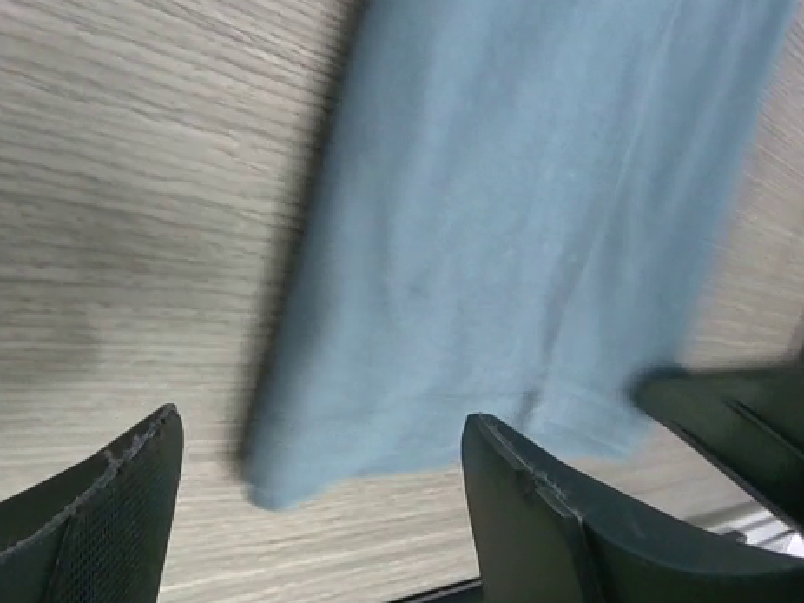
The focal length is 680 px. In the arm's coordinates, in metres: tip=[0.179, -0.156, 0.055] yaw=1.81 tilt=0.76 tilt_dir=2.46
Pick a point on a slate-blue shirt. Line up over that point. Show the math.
Slate-blue shirt: pixel (549, 179)
Spot straight below the gripper: (224, 349)
Error right in the picture ≈ 0.125 m
Error up in the picture ≈ 0.029 m
Picture right, in the arm's axes = (cos(yaw), sin(yaw)) = (cos(1.81), sin(1.81)) = (-0.237, 0.972)
Picture up, in the arm's axes = (-sin(yaw), cos(yaw)) = (-0.972, -0.237)
Move = error right * picture right + error up * picture up = 0.125 * (-0.237, 0.972) + 0.029 * (-0.972, -0.237) = (-0.058, 0.115) m
Goal = tip + move = (0.179, -0.156) + (-0.058, 0.115) = (0.121, -0.041) m
Distance to move = sqrt((-0.058)^2 + 0.115^2) = 0.129 m
Lined up before moving (within 0.02 m)? 0.129 >= 0.02, so no
